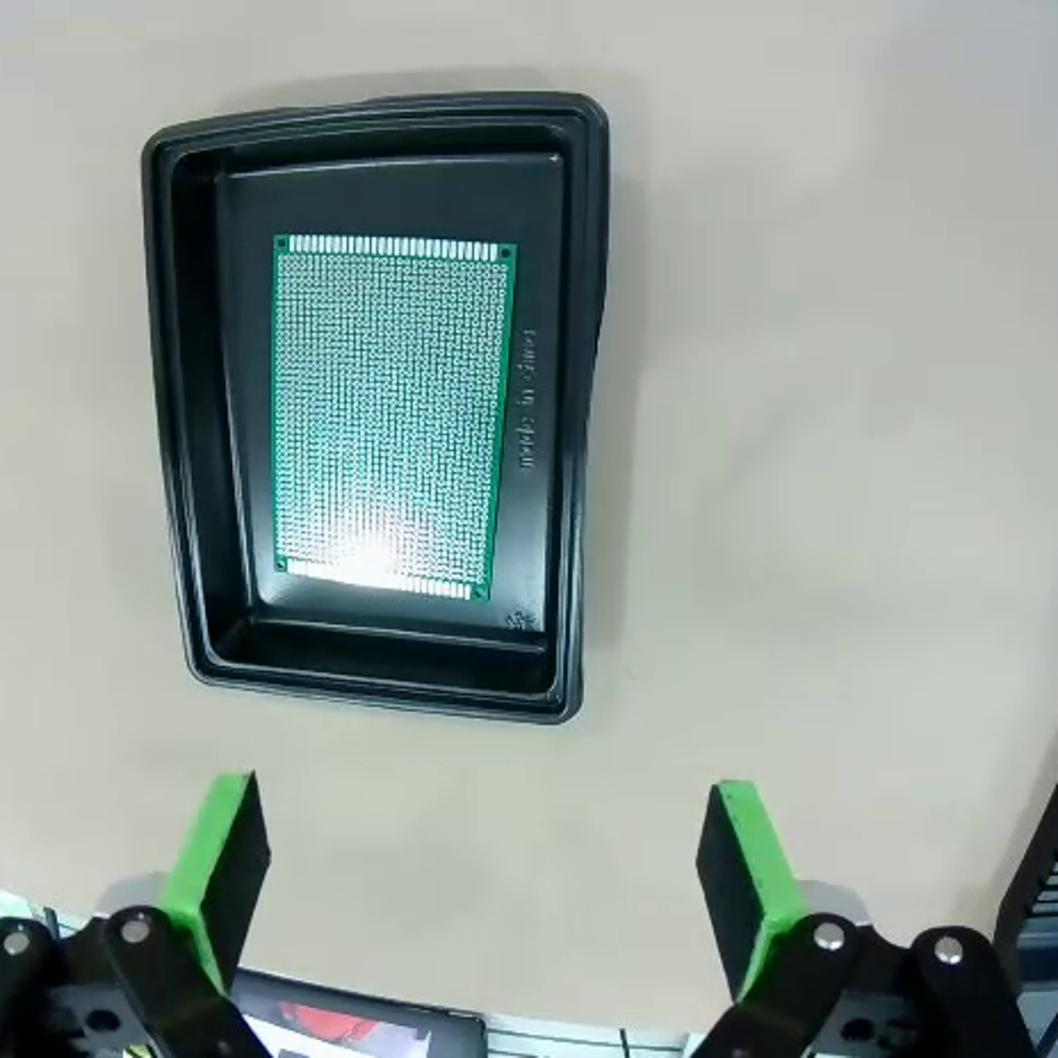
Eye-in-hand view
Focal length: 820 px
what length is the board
Approximately 11.8 centimeters.
